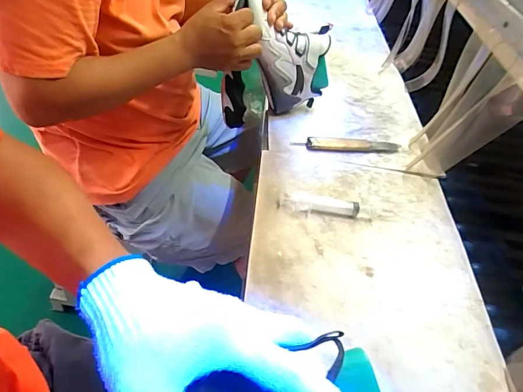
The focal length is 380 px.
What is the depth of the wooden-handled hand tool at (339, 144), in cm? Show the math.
Edges: (291, 143), (401, 147)
True size across the view ≈ 19.4 cm
Size in the image = √((401 - 291)² + (147 - 143)²) = 110 px
Distance = focal length · true size / size in the image = 380 · 19.4 / 110 = 67.0 cm
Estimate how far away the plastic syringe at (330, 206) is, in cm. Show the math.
Edges: (279, 200), (369, 211)
True size across the view ≈ 13.3 cm
Size in the image = √((369 - 279)² + (211 - 200)²) = 91 px
Distance = focal length · true size / size in the image = 380 · 13.3 / 91 = 55.5 cm
